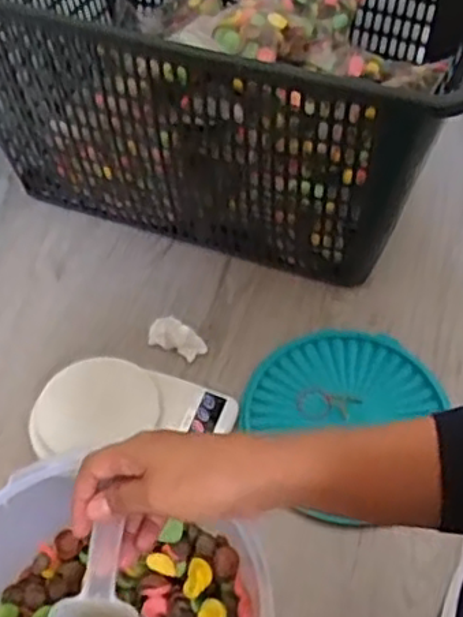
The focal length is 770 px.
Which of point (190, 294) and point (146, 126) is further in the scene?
point (190, 294)

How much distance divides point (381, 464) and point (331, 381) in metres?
0.324

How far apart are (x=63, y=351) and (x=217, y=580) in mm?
359

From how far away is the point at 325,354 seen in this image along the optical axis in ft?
2.621

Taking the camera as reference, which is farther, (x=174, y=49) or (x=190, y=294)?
(x=190, y=294)

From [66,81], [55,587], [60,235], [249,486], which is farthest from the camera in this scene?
[60,235]

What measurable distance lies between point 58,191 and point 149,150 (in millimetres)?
191

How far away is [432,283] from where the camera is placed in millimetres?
904

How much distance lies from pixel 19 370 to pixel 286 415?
10.77 inches

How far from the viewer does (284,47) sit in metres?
0.772

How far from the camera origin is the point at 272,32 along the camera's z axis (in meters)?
0.753

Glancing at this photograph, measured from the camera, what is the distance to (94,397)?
731 mm

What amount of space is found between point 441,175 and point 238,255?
0.305m

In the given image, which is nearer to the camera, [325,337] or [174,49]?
[174,49]

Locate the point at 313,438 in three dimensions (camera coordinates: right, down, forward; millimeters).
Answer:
(48, 76, 453)

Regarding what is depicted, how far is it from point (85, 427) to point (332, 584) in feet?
0.836

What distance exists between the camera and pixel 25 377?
2.604 feet

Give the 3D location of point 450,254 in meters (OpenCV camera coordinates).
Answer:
(0.262, -0.065, 0.911)

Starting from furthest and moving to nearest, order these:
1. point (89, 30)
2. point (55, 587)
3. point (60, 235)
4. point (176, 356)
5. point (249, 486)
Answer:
point (60, 235) → point (176, 356) → point (89, 30) → point (55, 587) → point (249, 486)

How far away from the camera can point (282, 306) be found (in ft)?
2.828

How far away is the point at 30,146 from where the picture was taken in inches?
33.14

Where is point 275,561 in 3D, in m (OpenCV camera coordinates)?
(0.037, 0.214, 0.661)

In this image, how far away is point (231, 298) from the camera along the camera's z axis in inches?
33.76
